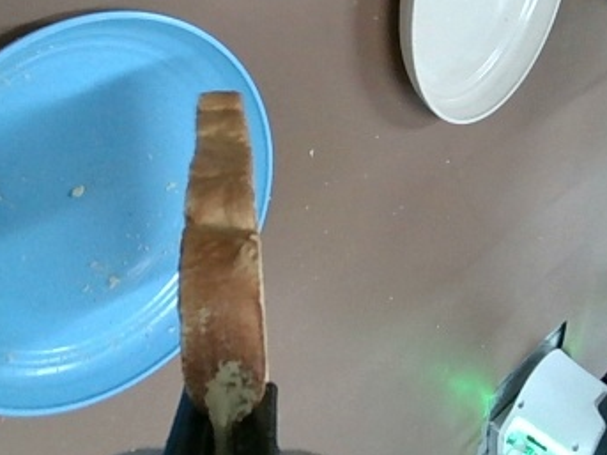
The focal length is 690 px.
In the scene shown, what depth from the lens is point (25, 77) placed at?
11.12 inches

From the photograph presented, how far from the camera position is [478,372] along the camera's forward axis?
846 millimetres

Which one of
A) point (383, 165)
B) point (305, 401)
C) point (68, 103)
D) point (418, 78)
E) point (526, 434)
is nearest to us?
point (68, 103)

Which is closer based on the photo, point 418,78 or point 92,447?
point 92,447

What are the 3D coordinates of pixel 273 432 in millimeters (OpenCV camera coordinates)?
(-6, 41, 141)

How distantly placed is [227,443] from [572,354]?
3.609 feet

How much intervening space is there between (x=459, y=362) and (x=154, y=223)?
1.664 ft

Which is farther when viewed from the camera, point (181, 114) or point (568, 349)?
point (568, 349)

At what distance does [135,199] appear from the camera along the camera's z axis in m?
0.356

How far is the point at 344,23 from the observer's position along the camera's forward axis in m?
0.425

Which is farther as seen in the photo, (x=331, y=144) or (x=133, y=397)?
(x=331, y=144)

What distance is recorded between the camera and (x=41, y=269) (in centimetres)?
33.1

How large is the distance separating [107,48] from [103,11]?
0.056 ft

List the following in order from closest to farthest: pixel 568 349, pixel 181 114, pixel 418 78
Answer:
pixel 181 114 → pixel 418 78 → pixel 568 349

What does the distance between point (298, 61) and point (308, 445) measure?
1.143ft

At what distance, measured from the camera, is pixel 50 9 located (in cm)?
28.4

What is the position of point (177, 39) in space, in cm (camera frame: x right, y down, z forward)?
(-6.1, -9.1, 32.3)

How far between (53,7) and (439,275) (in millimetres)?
470

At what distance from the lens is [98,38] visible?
29.6cm

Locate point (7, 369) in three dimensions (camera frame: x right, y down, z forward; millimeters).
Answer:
(-143, 68, 330)

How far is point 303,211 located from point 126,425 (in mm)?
176

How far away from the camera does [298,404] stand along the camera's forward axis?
568 mm

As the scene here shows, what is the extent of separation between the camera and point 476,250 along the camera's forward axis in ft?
2.318
